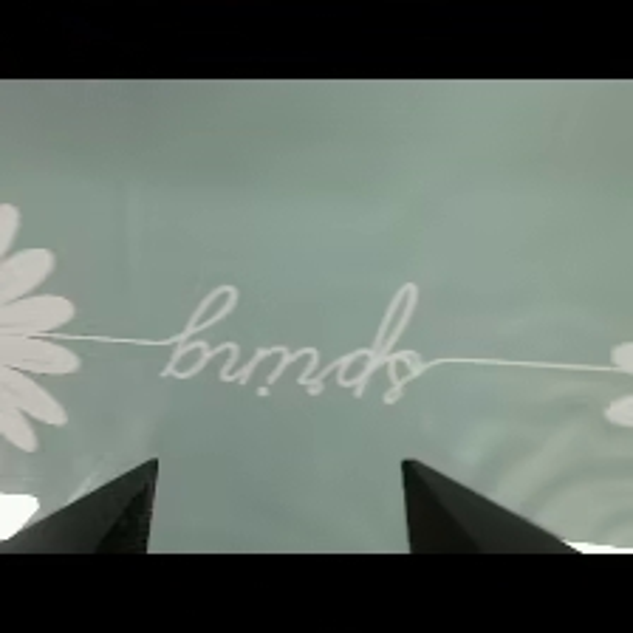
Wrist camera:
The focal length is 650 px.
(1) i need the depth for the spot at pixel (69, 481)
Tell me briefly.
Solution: The camera is 11.1in from the spot at pixel (69, 481).
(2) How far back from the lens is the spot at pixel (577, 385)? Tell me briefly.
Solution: Approximately 9.4in.
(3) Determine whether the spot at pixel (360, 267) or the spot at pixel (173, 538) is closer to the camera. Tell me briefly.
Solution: Going with the spot at pixel (360, 267).
